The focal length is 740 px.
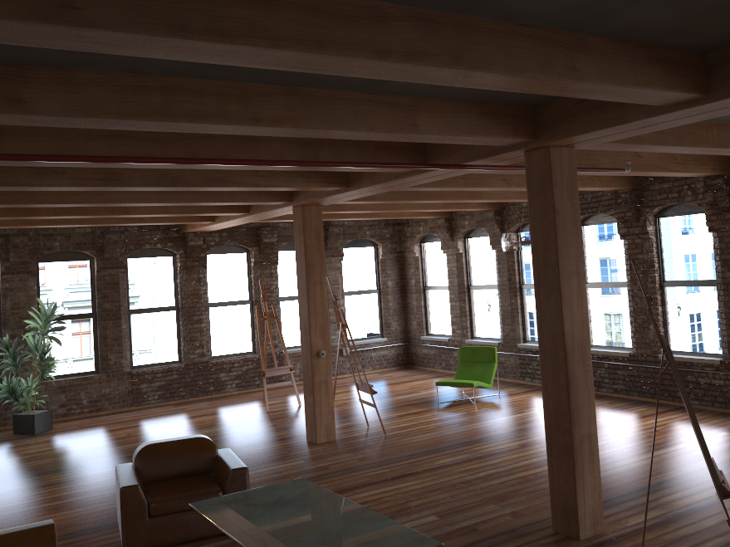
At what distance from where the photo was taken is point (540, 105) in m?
5.65

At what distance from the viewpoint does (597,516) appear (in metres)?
5.89

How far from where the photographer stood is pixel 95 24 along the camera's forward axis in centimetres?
258

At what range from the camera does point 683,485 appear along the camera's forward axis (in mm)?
6940

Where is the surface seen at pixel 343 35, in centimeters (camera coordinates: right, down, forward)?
(-9, -102, 311)

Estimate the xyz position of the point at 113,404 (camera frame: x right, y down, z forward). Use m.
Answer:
(-4.37, 2.27, 12.94)

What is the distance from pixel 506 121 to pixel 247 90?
2097 millimetres

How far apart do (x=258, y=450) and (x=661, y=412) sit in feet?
17.8

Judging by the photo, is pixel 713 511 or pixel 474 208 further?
pixel 474 208

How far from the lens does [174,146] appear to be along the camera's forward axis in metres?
5.70

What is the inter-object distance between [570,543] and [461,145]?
133 inches

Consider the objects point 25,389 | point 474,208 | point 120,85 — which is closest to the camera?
point 120,85

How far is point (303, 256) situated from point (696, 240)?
547cm

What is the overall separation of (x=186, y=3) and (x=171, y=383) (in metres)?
11.5

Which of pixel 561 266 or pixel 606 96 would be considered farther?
pixel 561 266

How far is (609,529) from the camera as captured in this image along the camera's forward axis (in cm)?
600

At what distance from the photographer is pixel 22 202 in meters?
7.82

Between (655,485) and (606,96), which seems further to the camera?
(655,485)

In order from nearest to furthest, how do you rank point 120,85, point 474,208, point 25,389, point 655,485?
point 120,85 < point 655,485 < point 25,389 < point 474,208

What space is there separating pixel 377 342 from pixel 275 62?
1287cm

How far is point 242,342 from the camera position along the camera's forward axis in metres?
14.4

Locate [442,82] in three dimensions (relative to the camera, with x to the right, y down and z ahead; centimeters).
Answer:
(39, -97, 368)

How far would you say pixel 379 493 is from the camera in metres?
7.33
